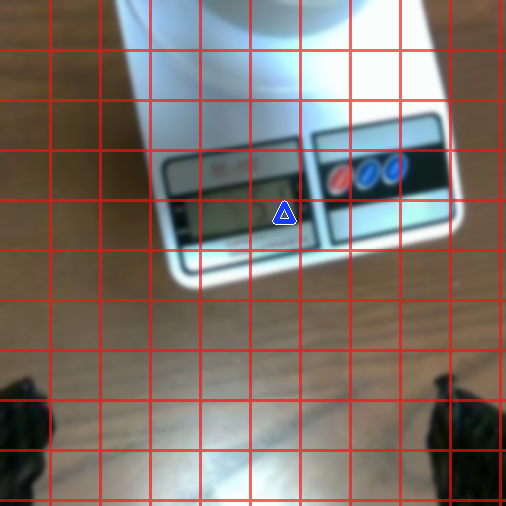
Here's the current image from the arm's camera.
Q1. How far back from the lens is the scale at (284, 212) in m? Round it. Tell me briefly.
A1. Roughly 0.22 m.

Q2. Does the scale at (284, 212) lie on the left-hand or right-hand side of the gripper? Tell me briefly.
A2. I'm going with right.

